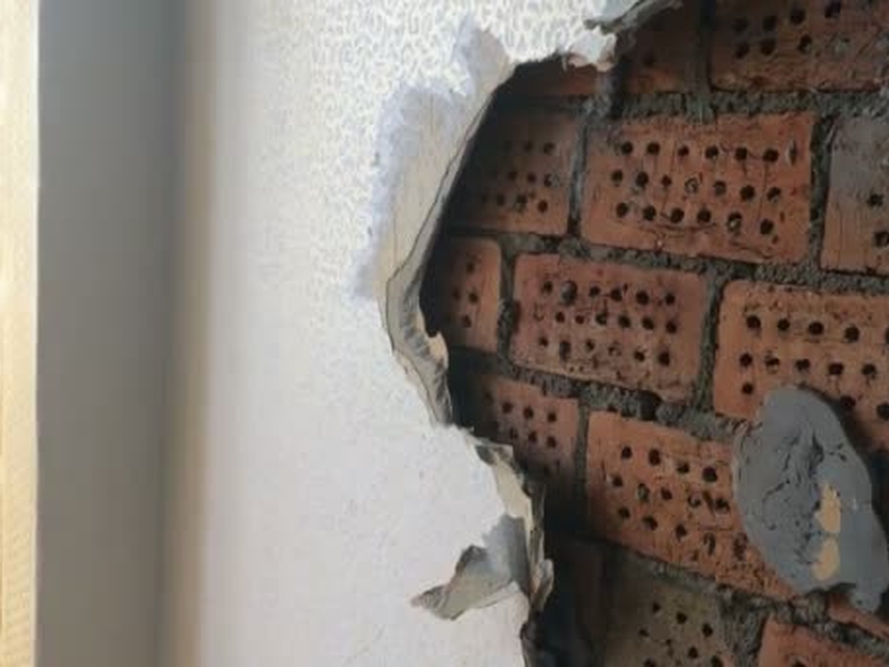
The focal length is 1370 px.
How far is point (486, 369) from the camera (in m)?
1.436
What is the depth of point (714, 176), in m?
1.228
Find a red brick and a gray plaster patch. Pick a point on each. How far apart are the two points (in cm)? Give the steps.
Red brick: at (702, 186), depth ≈ 123.6 cm
Gray plaster patch: at (810, 500), depth ≈ 115.4 cm
Difference across the image ≈ 28.6 cm
Depth difference = 123.6 − 115.4 = 8.2 cm
Straight-line distance = √(difference across the image² + depth difference²) = √(28.6² + 8.2²) = 29.8 cm
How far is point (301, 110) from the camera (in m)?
1.644
